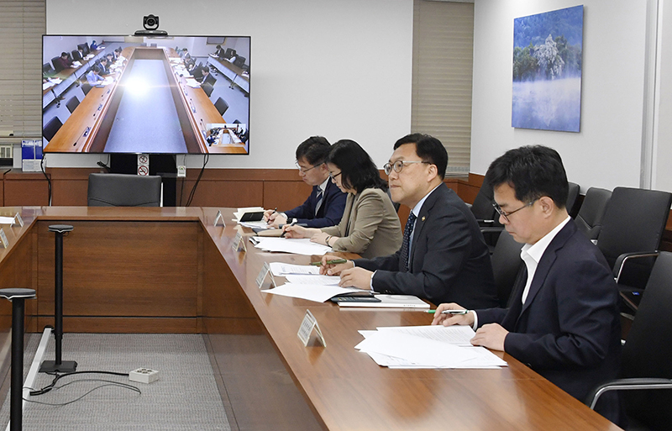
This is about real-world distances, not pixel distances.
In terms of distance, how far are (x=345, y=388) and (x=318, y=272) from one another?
4.78 ft

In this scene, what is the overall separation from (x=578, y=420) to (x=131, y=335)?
368 cm

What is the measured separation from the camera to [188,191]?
677 centimetres

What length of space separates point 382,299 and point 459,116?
4950 millimetres

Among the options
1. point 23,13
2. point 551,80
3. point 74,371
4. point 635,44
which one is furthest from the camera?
point 23,13

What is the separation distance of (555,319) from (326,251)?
178 cm

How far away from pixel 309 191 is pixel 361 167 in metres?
3.16

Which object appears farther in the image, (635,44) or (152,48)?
(152,48)

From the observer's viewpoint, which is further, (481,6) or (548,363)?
(481,6)

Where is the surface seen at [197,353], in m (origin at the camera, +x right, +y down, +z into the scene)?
(-0.82, 0.81, 4.39)

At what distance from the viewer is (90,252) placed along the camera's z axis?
4625 mm

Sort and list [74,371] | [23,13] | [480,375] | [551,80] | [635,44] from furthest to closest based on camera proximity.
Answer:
[23,13], [551,80], [635,44], [74,371], [480,375]

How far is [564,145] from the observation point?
5.46 m

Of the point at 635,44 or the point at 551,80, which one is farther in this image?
the point at 551,80

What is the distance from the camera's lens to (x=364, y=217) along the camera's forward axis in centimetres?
377

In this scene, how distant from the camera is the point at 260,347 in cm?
236

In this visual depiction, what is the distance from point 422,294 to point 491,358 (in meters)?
0.77

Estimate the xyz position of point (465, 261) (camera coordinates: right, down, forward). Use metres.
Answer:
(0.48, 0.17, 2.76)

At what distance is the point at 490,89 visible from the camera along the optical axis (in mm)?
6688

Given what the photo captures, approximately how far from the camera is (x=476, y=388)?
1.66 metres

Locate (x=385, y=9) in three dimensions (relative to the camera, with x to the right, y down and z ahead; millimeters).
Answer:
(459, -1924, 6945)

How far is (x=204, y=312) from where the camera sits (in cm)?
451

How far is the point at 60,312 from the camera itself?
159 inches
